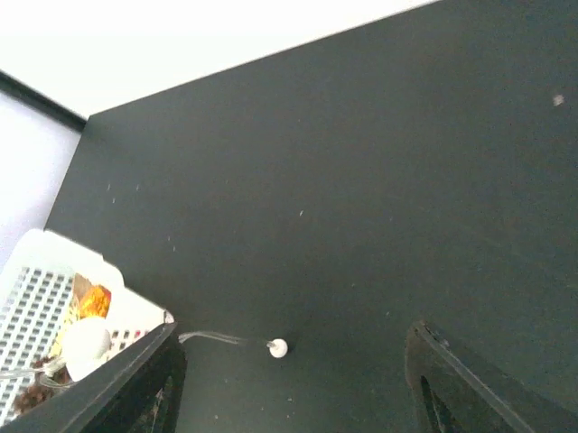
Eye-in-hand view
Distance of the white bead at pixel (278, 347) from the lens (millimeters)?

314

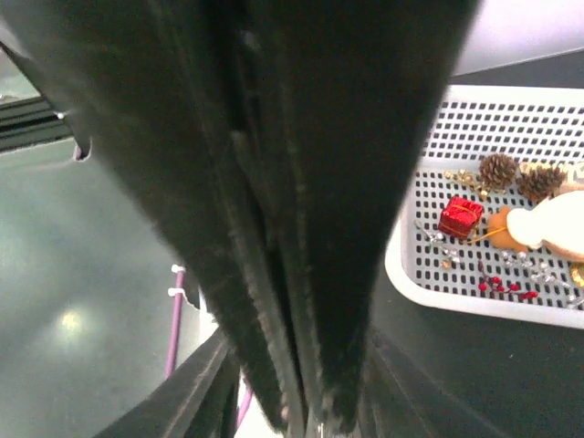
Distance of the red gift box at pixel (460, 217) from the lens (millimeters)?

401

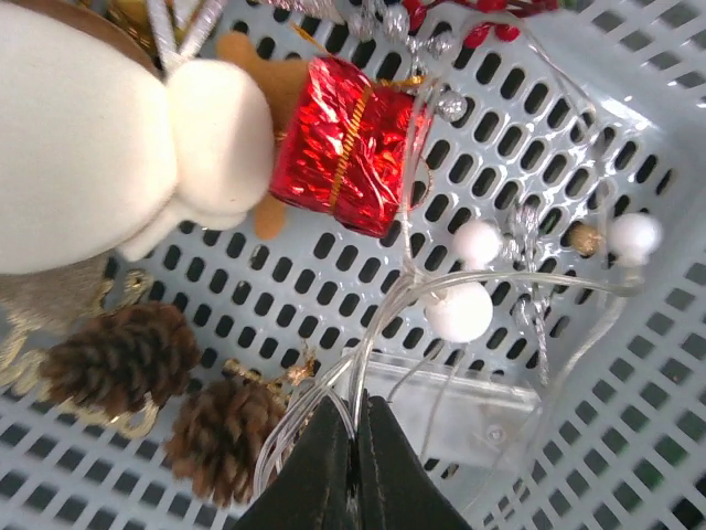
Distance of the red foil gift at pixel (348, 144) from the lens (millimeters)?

107

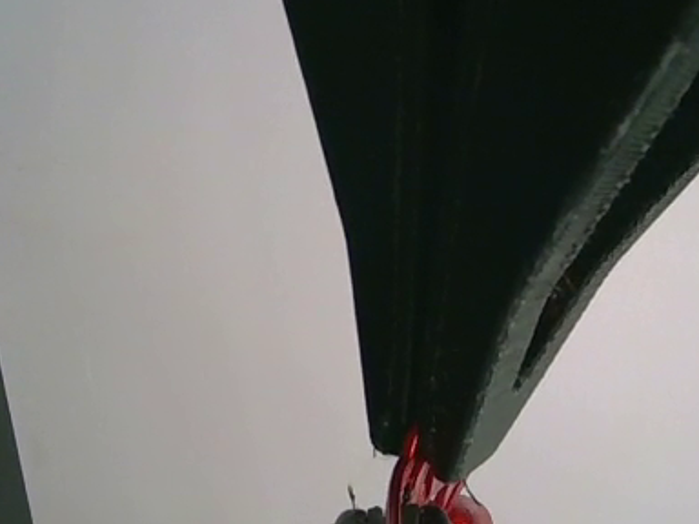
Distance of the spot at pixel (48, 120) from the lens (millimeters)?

676

